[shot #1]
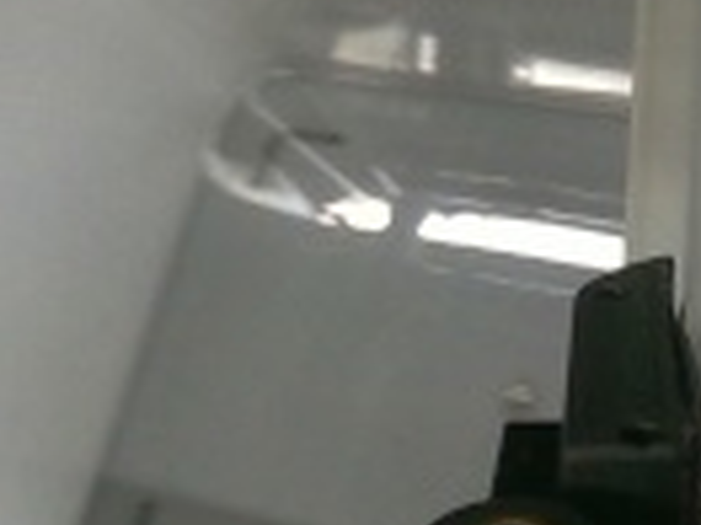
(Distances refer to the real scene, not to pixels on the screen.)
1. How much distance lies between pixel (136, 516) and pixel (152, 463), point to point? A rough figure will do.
Roughly 14 millimetres.
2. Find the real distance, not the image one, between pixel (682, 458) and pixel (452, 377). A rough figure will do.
Roughly 228 millimetres.
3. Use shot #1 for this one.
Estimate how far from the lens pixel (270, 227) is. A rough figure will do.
Roughly 339 millimetres.
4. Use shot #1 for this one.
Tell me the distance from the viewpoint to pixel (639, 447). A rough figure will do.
Roughly 75 millimetres.
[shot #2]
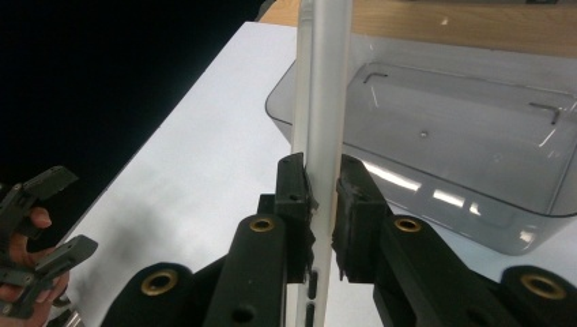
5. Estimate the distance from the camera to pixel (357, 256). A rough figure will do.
Roughly 79 millimetres.
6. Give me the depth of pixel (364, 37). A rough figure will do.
Roughly 404 millimetres.
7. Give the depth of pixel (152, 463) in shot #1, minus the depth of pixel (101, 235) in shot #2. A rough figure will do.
-87 millimetres.
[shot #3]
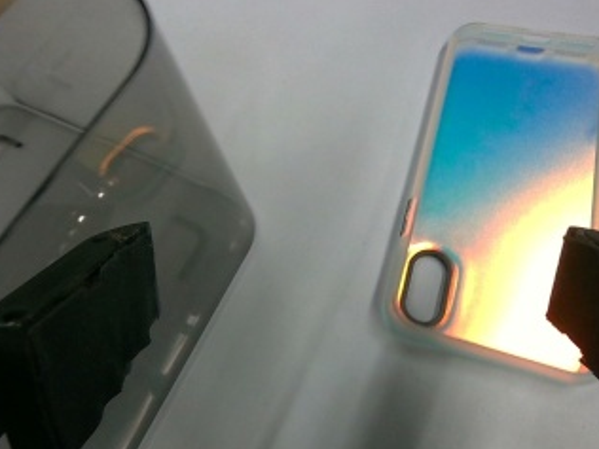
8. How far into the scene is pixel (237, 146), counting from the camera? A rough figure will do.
Roughly 187 millimetres.
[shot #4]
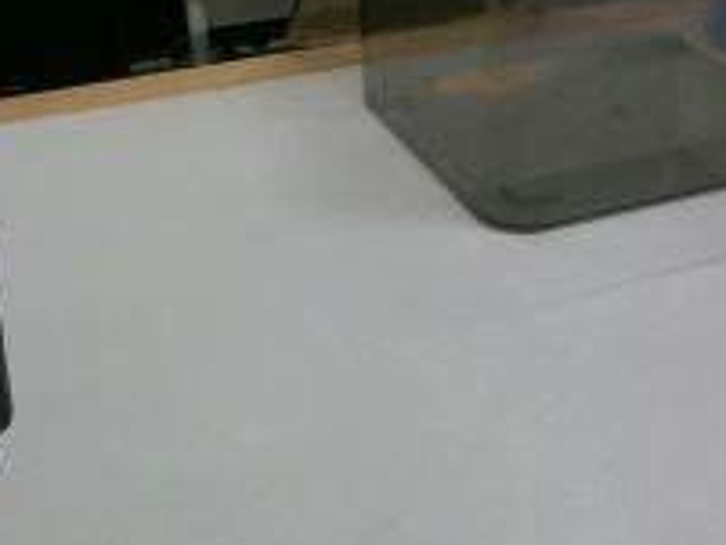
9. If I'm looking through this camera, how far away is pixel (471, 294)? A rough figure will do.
Roughly 286 millimetres.
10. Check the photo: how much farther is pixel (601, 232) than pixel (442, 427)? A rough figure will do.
Roughly 83 millimetres.
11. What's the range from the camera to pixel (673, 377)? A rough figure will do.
Roughly 248 millimetres.
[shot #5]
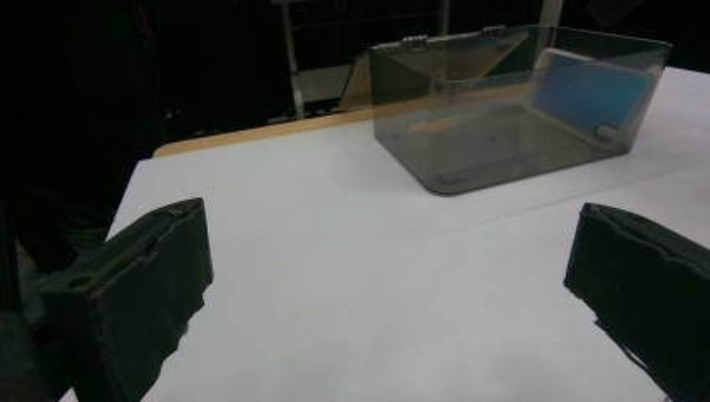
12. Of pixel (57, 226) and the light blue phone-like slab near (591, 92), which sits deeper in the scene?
Pixel (57, 226).
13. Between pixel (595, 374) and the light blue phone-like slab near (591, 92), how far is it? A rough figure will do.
Roughly 231 millimetres.
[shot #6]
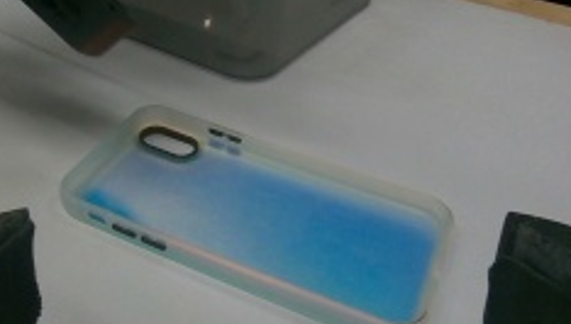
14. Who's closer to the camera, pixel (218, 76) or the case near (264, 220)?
The case near (264, 220).
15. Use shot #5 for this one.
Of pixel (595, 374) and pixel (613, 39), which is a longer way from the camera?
Pixel (613, 39).
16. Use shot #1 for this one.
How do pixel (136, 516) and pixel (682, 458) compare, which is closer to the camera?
Pixel (682, 458).
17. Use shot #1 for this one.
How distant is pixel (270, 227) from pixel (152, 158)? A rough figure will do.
Roughly 36 millimetres.
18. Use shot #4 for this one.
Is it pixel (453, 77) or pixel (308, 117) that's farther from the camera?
Pixel (308, 117).
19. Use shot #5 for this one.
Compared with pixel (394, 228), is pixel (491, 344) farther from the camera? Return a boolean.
False
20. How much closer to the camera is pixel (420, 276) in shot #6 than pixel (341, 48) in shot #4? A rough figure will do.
325 millimetres.
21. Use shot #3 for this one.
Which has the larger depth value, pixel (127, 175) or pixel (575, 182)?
Pixel (575, 182).
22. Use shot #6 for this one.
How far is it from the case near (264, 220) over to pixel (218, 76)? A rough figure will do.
Roughly 118 millimetres.
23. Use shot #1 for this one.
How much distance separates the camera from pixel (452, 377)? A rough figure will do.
Roughly 301 millimetres.
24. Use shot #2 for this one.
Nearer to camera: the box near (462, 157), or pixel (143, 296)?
Pixel (143, 296).
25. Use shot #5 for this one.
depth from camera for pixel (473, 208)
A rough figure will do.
Roughly 297 millimetres.
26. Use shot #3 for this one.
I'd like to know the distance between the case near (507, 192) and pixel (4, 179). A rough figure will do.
Roughly 224 millimetres.
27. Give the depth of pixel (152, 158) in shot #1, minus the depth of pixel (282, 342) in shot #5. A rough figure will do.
131 millimetres.
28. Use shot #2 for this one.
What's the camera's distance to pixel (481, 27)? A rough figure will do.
Roughly 350 millimetres.
